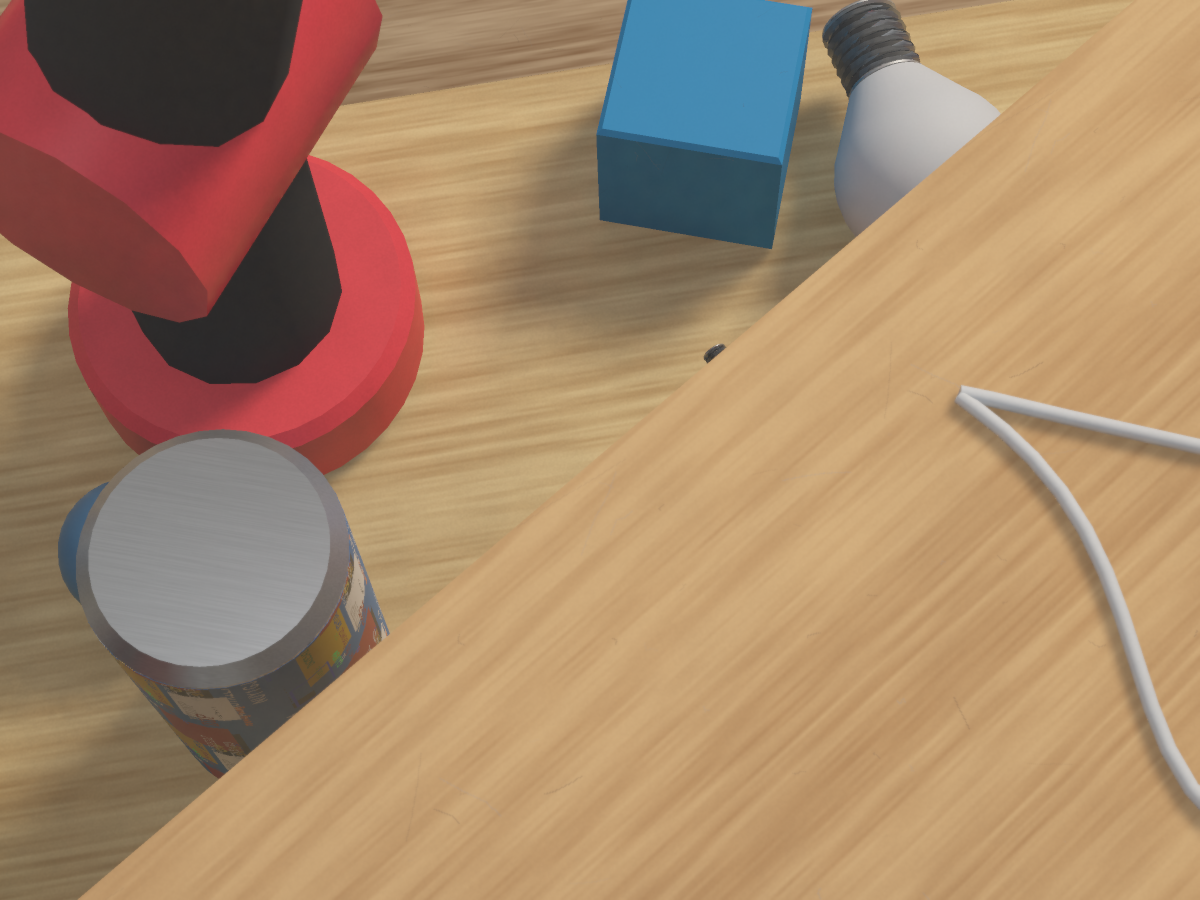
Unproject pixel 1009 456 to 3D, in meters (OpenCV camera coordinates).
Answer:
(0.083, 0.001, 0.425)

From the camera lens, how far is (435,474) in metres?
0.64

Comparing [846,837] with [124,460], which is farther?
[124,460]

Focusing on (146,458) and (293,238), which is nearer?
(146,458)

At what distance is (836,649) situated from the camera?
0.41 meters

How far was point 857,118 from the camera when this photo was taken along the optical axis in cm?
63.5

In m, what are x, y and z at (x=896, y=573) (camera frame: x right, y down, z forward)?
(0.059, 0.025, 0.416)

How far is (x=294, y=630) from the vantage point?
1.618 ft

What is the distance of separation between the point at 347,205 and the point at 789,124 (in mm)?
135

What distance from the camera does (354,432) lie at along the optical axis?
623 mm

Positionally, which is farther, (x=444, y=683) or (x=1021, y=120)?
(x=1021, y=120)

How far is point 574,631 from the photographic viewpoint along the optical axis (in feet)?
1.35

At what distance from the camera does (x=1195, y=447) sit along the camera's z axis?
0.42 metres

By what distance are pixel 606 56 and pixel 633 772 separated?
131.1cm

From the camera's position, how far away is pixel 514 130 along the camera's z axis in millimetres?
684

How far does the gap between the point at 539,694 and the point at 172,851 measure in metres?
0.08

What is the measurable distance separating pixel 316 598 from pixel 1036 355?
0.584 feet
